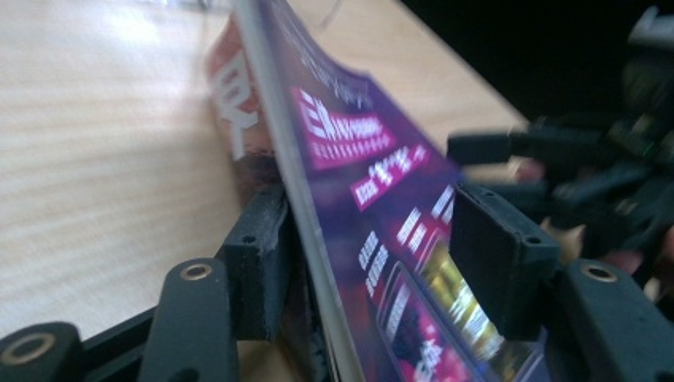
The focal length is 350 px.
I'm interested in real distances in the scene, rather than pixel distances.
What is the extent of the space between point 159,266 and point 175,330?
0.061 meters

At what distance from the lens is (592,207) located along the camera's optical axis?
145 millimetres

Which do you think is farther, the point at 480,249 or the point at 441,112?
the point at 441,112

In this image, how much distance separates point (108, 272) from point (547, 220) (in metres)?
0.181

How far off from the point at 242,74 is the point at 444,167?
14.3cm

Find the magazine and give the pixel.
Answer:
[358,159]

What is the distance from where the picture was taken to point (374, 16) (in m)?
0.375

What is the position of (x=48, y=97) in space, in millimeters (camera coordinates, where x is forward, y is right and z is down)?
(123, -103, -33)

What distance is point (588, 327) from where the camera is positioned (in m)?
0.054

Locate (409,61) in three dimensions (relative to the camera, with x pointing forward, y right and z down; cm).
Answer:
(33.9, 7.3, -12.7)

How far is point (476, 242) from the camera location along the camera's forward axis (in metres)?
0.087

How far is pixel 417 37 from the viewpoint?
409mm

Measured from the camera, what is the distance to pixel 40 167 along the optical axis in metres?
0.106

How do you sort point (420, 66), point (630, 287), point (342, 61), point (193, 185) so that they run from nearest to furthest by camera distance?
1. point (630, 287)
2. point (193, 185)
3. point (342, 61)
4. point (420, 66)

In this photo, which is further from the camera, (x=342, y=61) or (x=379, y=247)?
(x=342, y=61)

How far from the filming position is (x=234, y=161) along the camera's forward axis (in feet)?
0.468

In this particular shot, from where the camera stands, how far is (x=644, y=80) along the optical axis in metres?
0.194

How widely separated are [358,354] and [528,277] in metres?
0.040
